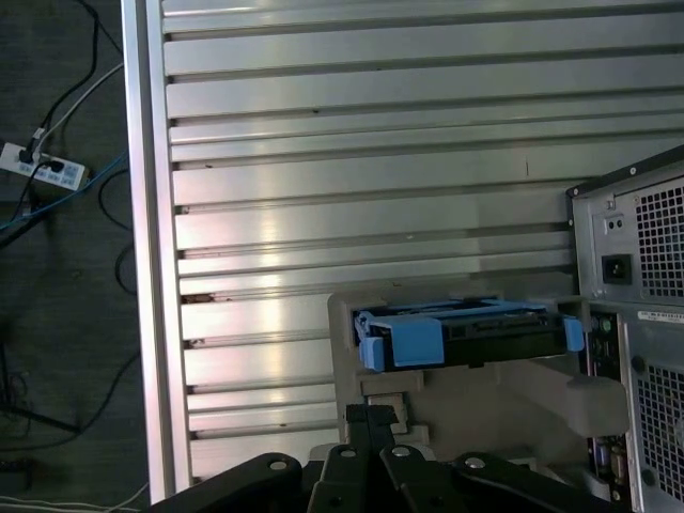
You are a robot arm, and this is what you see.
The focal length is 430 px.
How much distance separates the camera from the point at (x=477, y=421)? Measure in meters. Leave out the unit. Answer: 0.367
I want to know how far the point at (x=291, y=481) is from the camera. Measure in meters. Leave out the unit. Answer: 0.106
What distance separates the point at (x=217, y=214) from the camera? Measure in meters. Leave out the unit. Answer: 0.380
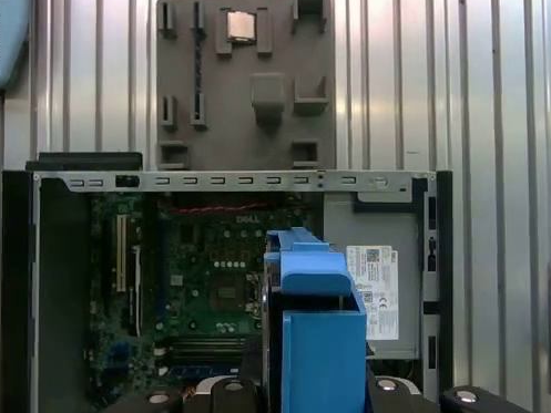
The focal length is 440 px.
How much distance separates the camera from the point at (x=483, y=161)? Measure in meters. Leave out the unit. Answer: 0.525
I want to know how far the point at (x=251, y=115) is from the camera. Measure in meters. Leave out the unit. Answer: 0.514
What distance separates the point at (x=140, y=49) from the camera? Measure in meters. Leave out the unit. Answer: 0.521
